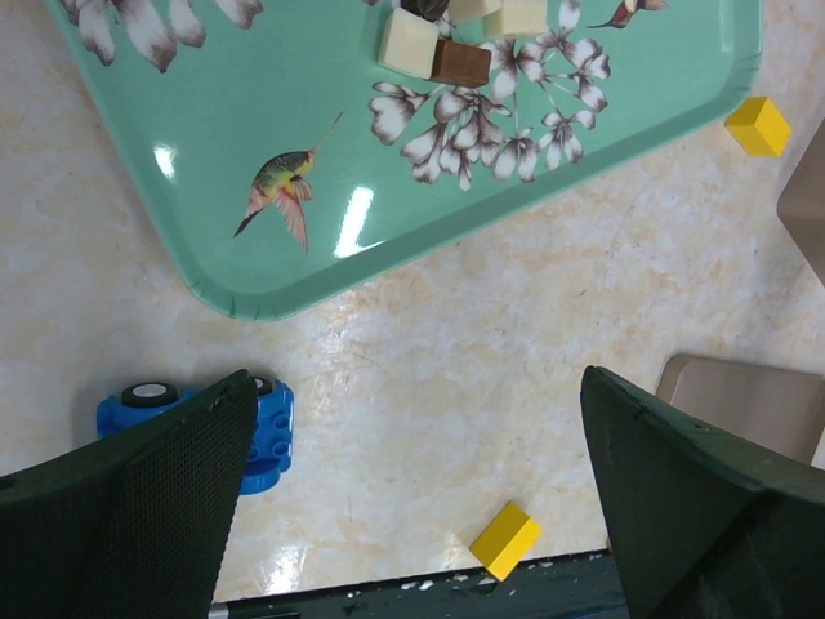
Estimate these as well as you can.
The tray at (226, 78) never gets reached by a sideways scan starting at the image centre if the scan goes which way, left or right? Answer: right
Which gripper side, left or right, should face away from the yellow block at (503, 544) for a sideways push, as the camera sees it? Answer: left
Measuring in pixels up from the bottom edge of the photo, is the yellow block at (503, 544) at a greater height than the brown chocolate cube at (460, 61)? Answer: no
